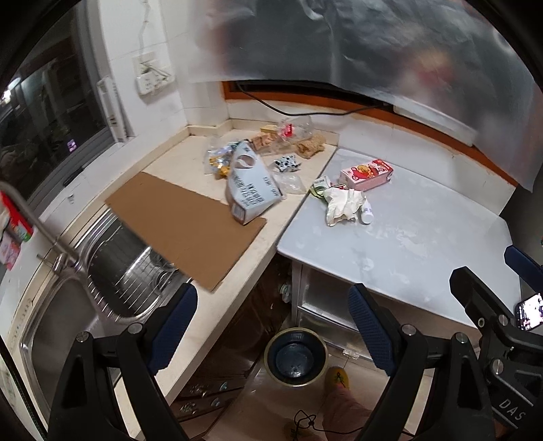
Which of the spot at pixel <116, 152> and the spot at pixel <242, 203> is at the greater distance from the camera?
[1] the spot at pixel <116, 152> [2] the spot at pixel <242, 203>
1
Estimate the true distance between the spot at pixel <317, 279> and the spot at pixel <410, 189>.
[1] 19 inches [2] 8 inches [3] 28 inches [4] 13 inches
4
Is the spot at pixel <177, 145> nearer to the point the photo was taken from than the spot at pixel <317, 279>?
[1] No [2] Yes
1
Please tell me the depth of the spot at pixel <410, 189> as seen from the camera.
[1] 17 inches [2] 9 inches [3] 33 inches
1
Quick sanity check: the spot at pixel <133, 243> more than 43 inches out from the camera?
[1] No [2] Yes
1
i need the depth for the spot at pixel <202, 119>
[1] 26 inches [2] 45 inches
1
